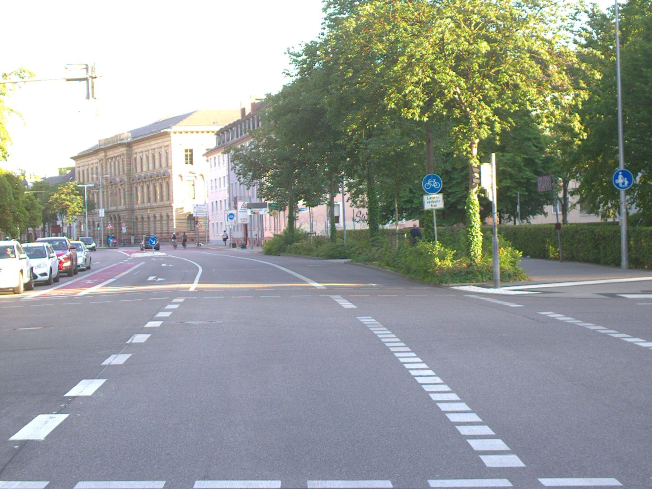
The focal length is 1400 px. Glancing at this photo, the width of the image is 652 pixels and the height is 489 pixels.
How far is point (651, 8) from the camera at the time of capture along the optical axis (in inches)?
1868

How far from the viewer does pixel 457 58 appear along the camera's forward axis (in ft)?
115

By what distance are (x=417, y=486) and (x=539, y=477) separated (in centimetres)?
83

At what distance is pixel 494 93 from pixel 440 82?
2291 millimetres

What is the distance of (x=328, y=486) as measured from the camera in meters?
8.38

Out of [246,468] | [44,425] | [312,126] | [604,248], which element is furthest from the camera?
[312,126]

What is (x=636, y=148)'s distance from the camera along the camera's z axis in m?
46.3

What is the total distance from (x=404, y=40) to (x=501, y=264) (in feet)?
21.0

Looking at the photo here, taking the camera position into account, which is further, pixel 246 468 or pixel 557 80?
pixel 557 80

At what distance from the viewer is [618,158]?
4637 cm

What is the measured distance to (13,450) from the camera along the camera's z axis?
977 centimetres

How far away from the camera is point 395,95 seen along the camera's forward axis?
38.7 meters

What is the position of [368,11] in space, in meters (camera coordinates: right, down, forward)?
(1.20, -6.59, 39.73)

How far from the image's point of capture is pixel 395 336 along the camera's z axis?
64.1 ft

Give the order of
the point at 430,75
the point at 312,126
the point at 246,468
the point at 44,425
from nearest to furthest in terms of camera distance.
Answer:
the point at 246,468, the point at 44,425, the point at 430,75, the point at 312,126

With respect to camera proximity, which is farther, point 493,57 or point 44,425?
point 493,57

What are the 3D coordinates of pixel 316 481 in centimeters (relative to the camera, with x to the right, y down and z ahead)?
(-6, 145, 863)

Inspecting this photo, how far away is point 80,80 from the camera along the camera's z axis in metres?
34.8

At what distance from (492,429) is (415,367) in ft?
14.9

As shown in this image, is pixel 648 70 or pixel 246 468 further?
pixel 648 70

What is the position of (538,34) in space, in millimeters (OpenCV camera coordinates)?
(5428, -5322, 35703)

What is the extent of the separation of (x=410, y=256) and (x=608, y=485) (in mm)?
41116

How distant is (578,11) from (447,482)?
2868cm
